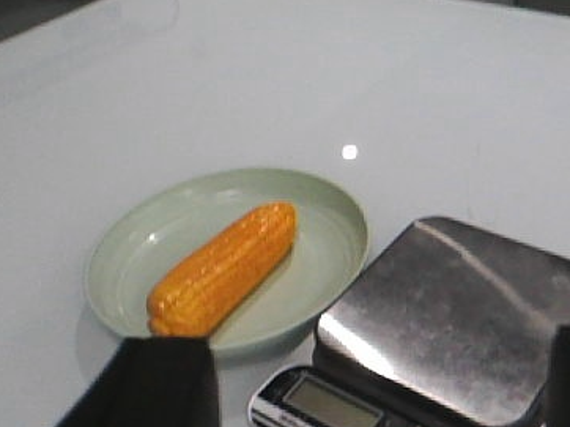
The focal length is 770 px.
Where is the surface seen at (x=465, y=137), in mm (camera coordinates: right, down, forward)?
(161, -68, 681)

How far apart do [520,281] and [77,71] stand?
0.609 metres

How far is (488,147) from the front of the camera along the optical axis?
664mm

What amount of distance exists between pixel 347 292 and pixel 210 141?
11.85 inches

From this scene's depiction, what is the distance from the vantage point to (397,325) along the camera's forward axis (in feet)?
1.477

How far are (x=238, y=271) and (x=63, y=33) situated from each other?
23.83 inches

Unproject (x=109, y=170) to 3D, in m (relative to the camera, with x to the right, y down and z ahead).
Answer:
(-0.155, -0.038, 0.711)

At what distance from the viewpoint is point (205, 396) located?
0.111 metres

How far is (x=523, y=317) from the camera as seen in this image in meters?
0.441

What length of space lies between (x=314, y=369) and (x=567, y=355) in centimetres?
36.2

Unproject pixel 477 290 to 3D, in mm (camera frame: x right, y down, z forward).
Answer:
(117, 47, 463)

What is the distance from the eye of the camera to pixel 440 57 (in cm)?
82.2

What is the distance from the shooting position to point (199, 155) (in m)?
0.715

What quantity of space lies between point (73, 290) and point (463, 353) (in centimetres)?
29.3

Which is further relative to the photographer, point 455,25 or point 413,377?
point 455,25

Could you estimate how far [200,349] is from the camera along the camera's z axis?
115 millimetres

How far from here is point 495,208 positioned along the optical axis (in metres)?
0.591

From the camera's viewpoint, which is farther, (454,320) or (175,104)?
(175,104)

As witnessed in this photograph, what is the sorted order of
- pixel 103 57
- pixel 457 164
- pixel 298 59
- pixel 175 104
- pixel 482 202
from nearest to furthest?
1. pixel 482 202
2. pixel 457 164
3. pixel 175 104
4. pixel 298 59
5. pixel 103 57

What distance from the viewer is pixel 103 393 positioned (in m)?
0.106

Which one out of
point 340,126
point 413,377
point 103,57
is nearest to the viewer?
point 413,377

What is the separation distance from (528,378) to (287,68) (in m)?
0.519

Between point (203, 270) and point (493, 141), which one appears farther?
point (493, 141)
